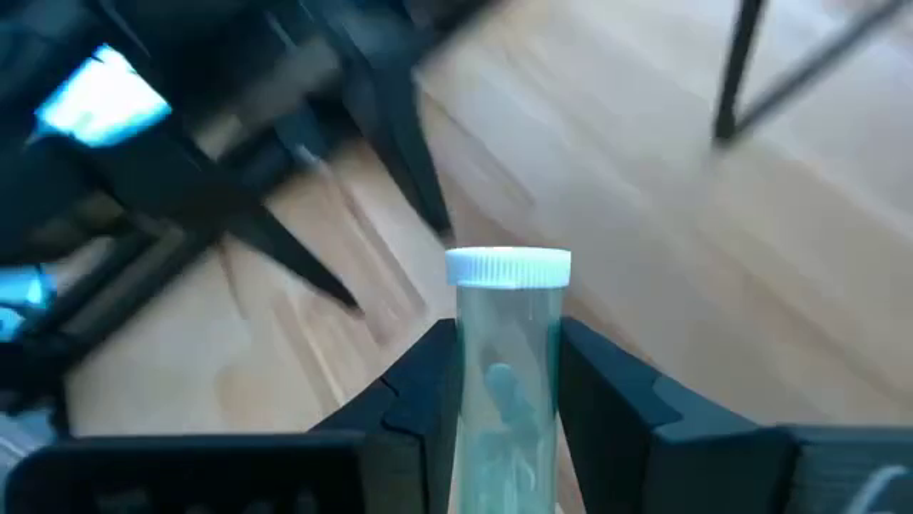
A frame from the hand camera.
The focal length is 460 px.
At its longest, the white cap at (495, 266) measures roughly 1 in.
